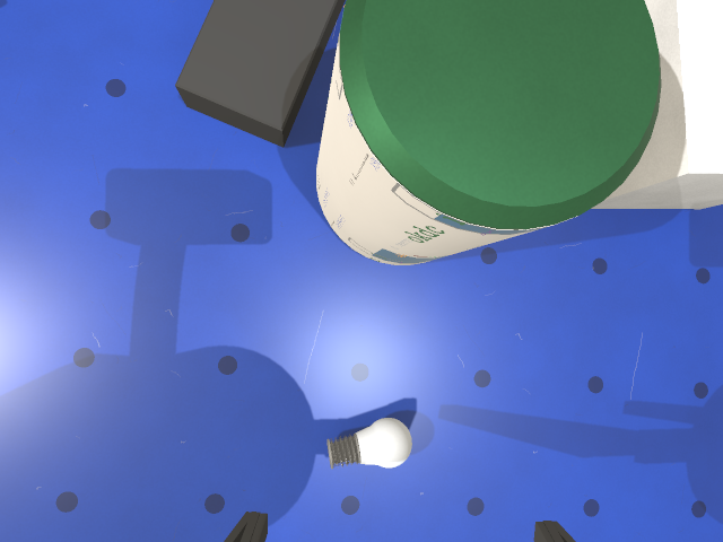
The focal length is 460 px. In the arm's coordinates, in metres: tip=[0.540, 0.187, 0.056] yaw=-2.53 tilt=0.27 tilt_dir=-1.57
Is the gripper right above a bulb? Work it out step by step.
Bulb: at (373, 445)
Spot straight below the gripper: (360, 440)
Error right in the image ≈ 0.004 m
Error up in the image ≈ -0.001 m
Image right, in the arm's axes = (cos(yaw), sin(yaw)) = (cos(-2.53), sin(-2.53)) = (-0.819, -0.574)
Image up, in the arm's axes = (-sin(yaw), cos(yaw)) = (0.574, -0.819)
Move = error right · image right + error up · image up = 0.004 · (-0.819, -0.574) + (-0.001) · (0.574, -0.819) = (-0.004, -0.001) m
Goal = tip + move = (0.540, 0.187) + (-0.004, -0.001) = (0.536, 0.186) m
Length of the move = √((-0.004)² + (-0.001)²) = 0.004 m
Lined up (within 0.02 m)? 0.004 < 0.02, so yes
